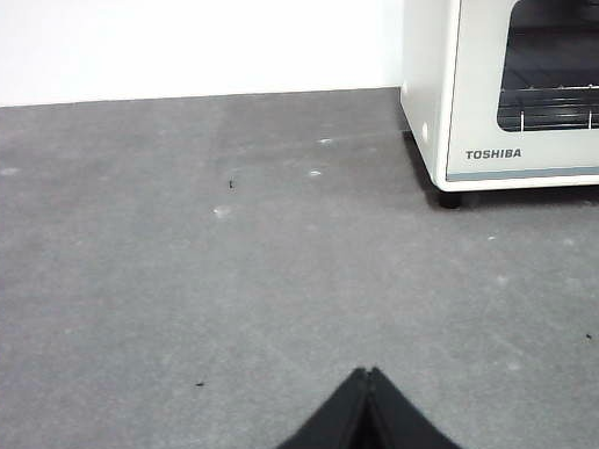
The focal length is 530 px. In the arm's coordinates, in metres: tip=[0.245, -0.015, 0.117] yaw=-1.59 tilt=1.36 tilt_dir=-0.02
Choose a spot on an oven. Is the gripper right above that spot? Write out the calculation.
Oven: at (567, 94)
Going straight down, the gripper lands: below the picture
Offset right in the picture ≈ 0.137 m
Offset up in the picture ≈ 0.289 m
Picture right, in the arm's axes = (cos(yaw), sin(yaw)) = (cos(-1.59), sin(-1.59)) = (-0.019, -1.000)
Picture up, in the arm's axes = (-sin(yaw), cos(yaw)) = (1.000, -0.019)
Move = offset right × picture right + offset up × picture up = 0.137 × (-0.019, -1.000) + 0.289 × (1.000, -0.019) = (0.286, -0.142) m
New position = tip + move = (0.245, -0.015) + (0.286, -0.142) = (0.531, -0.157) m
Length of the move = √(0.286² + (-0.142)²) = 0.319 m
Lined up (within 0.02 m)? 0.319 ≥ 0.02, so no
